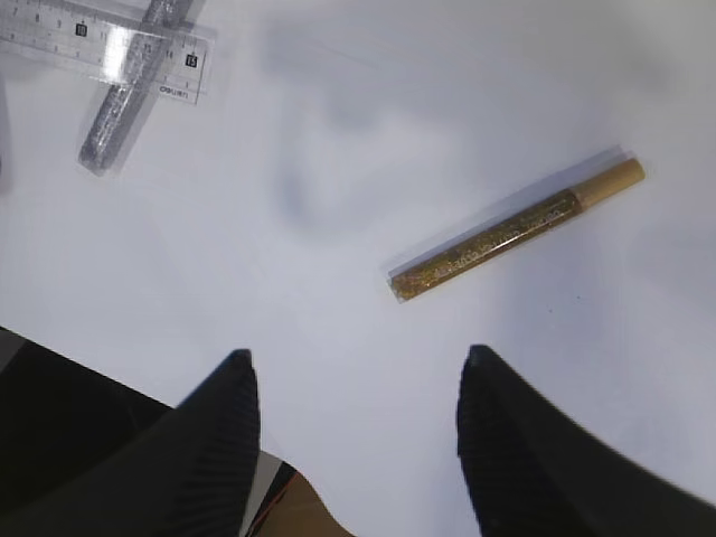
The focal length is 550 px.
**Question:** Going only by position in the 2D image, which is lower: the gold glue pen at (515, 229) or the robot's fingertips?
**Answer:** the robot's fingertips

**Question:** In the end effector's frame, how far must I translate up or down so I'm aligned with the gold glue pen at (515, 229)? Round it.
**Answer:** down: 0.03 metres

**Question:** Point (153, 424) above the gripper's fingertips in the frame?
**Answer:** no

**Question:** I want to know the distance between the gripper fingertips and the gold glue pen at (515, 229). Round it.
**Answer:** 0.17 metres

